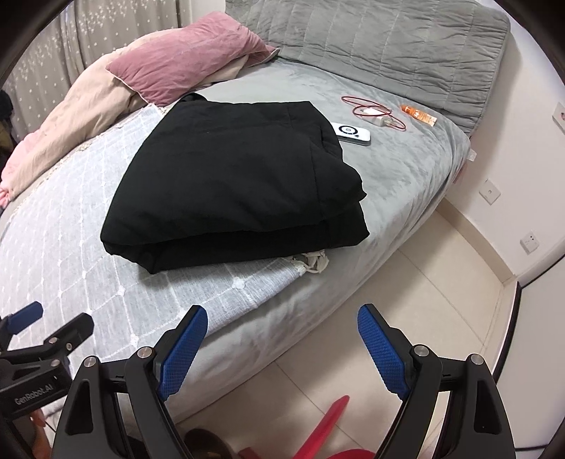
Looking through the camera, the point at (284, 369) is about 53 cm away.
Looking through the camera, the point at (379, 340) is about 8 cm away.
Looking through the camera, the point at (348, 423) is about 43 cm away.
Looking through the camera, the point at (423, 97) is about 51 cm away.
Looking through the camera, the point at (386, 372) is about 7 cm away.
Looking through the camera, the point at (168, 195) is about 18 cm away.
